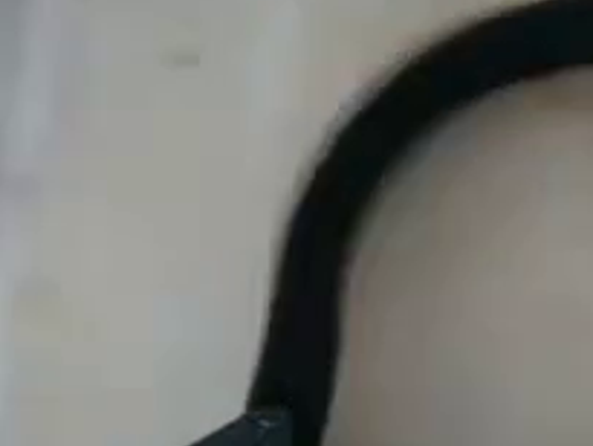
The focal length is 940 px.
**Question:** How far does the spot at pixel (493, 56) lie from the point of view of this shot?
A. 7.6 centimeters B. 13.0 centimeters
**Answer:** B.

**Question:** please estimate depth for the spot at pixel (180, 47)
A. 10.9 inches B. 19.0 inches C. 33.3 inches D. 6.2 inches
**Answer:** D.

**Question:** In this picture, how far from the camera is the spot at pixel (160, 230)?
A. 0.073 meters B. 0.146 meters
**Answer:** B.

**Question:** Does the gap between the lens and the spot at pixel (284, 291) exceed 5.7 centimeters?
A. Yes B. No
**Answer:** A.

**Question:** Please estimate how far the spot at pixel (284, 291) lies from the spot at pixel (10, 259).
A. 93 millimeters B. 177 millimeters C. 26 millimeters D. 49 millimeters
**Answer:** D.

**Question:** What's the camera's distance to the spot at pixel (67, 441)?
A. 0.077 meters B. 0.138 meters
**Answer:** B.

